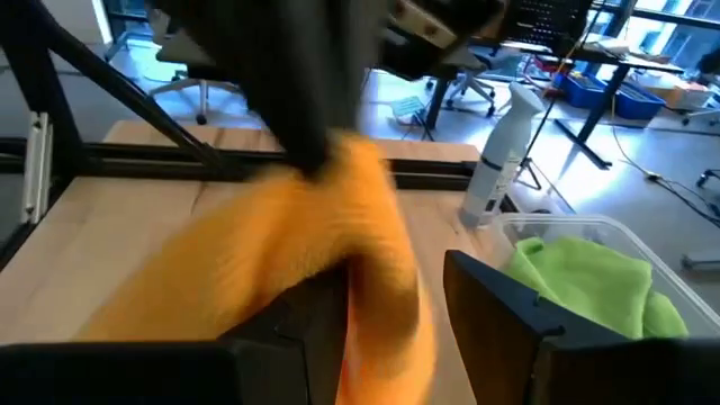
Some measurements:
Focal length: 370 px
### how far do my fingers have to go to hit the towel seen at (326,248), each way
0.8 inches to the left / 0.6 inches up / 0.7 inches back

